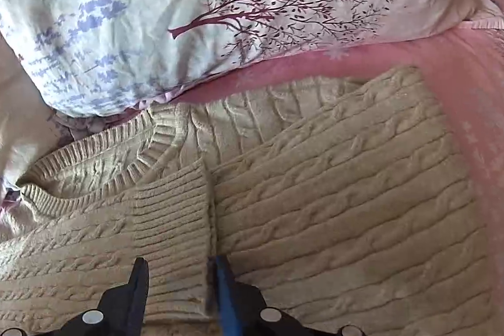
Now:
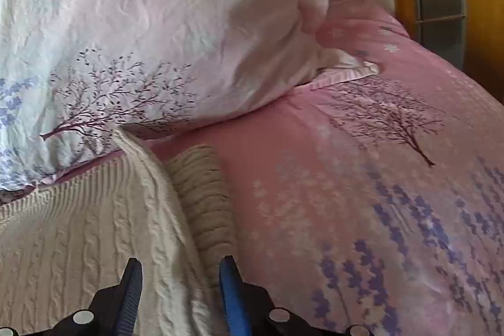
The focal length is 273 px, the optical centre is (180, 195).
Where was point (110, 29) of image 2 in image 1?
out of view
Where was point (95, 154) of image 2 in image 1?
[242, 62]
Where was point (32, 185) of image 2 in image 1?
[135, 108]
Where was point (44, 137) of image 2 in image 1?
[174, 32]
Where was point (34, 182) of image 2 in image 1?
[142, 102]
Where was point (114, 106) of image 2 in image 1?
out of view
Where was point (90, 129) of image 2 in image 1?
[250, 24]
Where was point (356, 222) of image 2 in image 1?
out of view
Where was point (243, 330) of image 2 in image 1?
on the gripper
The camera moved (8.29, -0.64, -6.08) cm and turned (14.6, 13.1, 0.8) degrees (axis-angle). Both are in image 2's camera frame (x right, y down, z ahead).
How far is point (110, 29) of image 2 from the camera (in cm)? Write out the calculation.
Match in image 1: out of view, so can't triangulate
Depth by eye ≈ 16.4 cm
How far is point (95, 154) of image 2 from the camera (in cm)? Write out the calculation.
Match in image 1: (242, 62)
Lens distortion: too large to triangulate
Depth by eye ≈ 25.2 cm
